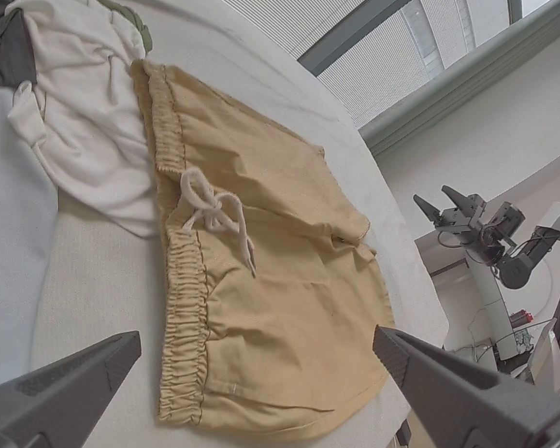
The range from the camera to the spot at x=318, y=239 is 34cm.
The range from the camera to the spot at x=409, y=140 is 195cm.
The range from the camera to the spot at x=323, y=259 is 36cm.
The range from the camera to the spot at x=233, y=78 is 43cm.
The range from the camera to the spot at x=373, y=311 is 41cm.
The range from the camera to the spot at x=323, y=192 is 49cm.
